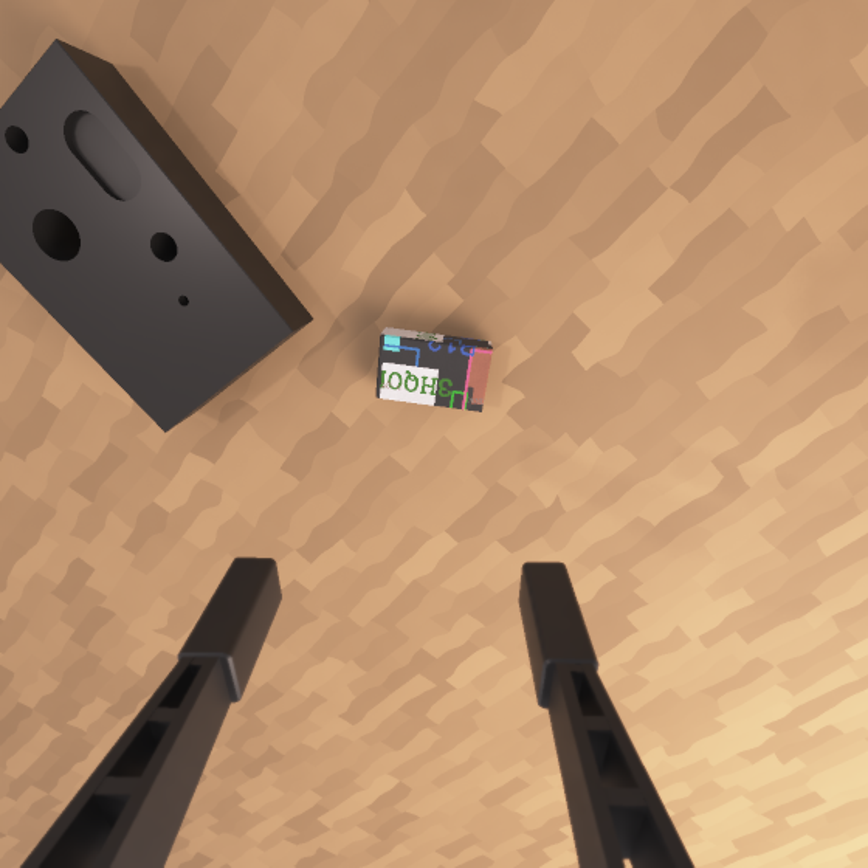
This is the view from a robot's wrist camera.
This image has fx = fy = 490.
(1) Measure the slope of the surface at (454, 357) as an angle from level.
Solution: 0 degrees
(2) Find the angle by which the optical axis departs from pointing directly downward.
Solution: 23 degrees
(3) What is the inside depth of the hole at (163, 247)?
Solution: 0.7 in
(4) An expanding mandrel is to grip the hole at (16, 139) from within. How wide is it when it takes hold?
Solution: 0.4 in
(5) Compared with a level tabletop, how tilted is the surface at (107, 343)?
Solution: 0 degrees
